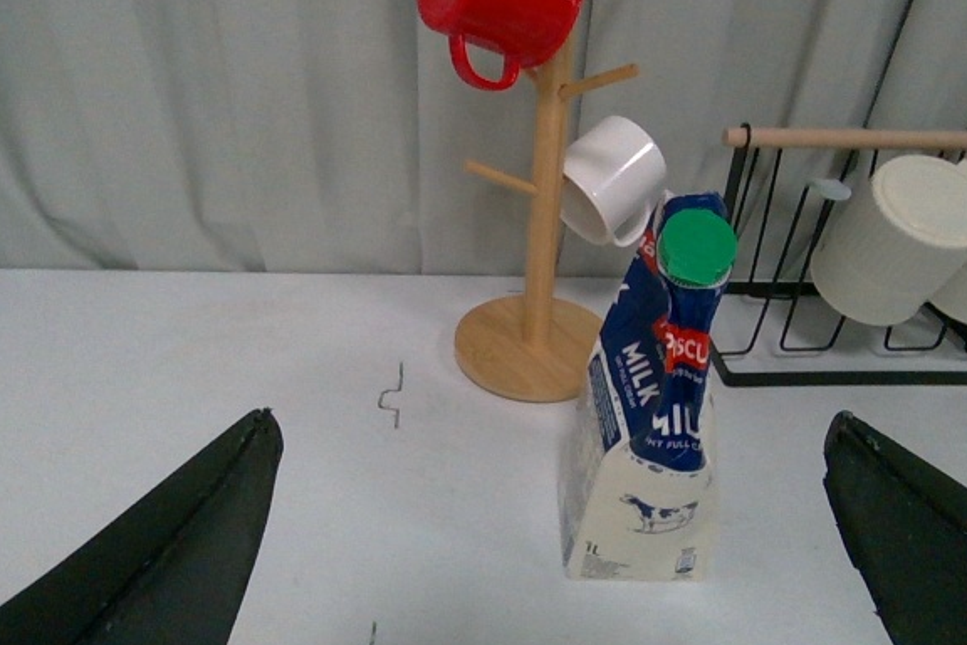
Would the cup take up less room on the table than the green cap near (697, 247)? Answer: No.
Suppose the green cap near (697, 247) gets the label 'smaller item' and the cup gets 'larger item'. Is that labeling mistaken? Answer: No.
